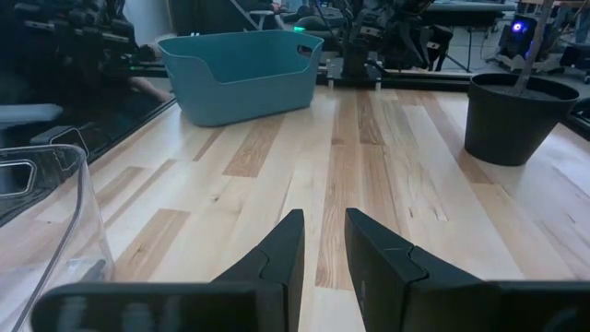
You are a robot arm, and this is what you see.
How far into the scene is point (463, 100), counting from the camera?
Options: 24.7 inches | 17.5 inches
24.7 inches

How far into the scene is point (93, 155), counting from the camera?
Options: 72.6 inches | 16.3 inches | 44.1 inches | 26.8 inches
16.3 inches

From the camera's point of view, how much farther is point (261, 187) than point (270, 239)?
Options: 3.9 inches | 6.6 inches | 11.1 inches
11.1 inches

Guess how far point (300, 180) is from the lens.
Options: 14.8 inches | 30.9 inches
14.8 inches

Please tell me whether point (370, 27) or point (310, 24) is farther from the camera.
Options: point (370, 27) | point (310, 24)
point (310, 24)

